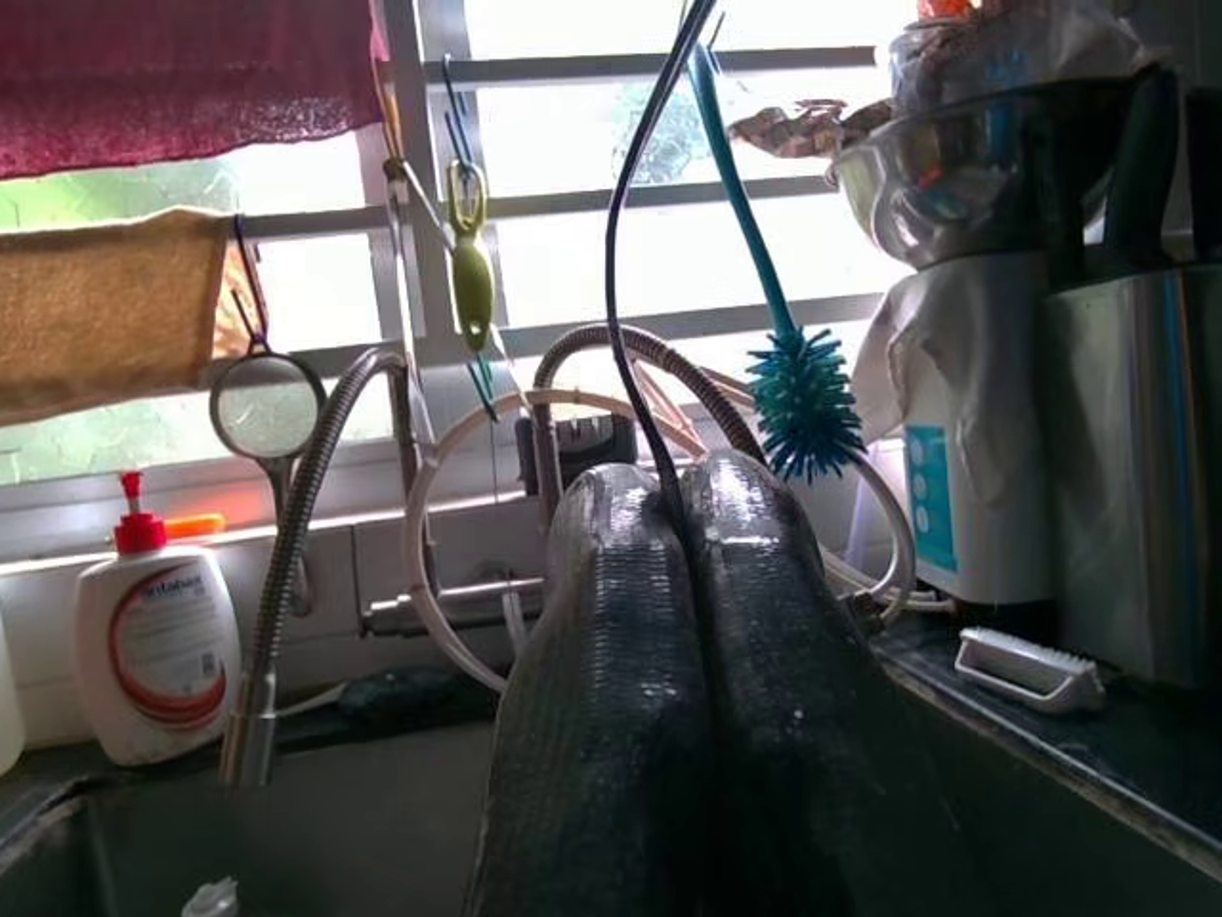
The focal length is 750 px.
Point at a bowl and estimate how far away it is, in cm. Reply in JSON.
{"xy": [940, 186], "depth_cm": 47.3}
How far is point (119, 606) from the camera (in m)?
0.467
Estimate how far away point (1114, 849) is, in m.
0.324
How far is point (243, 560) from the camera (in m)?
0.542
